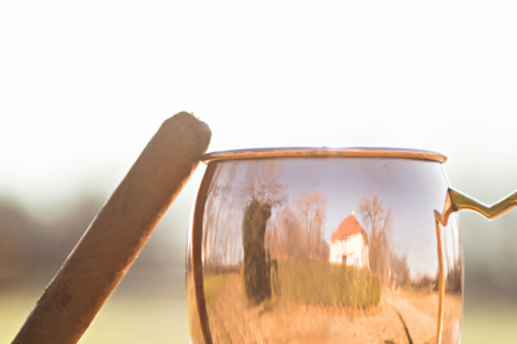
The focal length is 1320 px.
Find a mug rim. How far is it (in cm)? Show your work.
Position in the image: (324, 155)
Edges: (201, 158), (444, 155)
Span in the image = √((444 − 201)² + (158 − 155)²) = 243 px
Actual span ≈ 8.0 cm
Depth = focal length × actual span / span in the image = 1320 × 8.0 / 243 = 43.5 cm
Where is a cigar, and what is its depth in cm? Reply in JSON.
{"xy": [93, 270], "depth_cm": 46.7}
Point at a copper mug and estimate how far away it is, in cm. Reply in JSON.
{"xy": [335, 292], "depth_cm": 42.9}
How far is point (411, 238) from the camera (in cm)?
44.1
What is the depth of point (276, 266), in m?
0.432
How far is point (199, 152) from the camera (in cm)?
47.1
